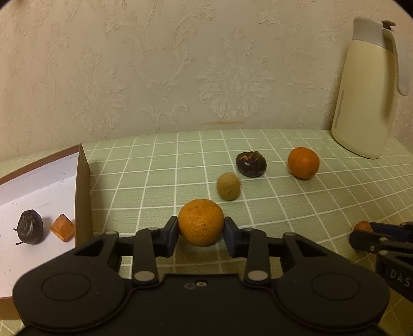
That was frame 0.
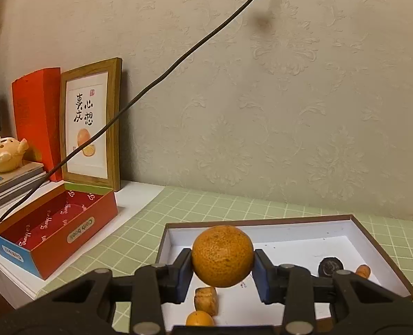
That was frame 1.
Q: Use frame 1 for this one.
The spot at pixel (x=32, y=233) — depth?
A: Its depth is about 0.462 meters.
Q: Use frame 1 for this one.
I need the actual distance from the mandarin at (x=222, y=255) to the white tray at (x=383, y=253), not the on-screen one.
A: Roughly 0.322 meters in a straight line.
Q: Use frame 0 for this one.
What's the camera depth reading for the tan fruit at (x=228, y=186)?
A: The tan fruit at (x=228, y=186) sits about 0.192 meters away.
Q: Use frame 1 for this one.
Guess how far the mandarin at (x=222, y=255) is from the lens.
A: It's 0.130 meters away.
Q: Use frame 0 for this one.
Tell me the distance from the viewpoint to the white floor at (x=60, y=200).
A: It's 0.205 meters away.
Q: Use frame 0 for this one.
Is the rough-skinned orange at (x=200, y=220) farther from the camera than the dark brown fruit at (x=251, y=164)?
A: no
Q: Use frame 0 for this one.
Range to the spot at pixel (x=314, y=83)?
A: The camera is 0.318 meters from the spot at pixel (x=314, y=83).
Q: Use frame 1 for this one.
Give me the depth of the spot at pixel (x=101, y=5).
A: Roughly 0.608 meters from the viewpoint.
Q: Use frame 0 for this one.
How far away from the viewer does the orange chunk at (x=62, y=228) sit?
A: Close to 0.150 meters.
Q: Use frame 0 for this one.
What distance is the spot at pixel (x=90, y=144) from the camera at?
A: Close to 0.328 meters.
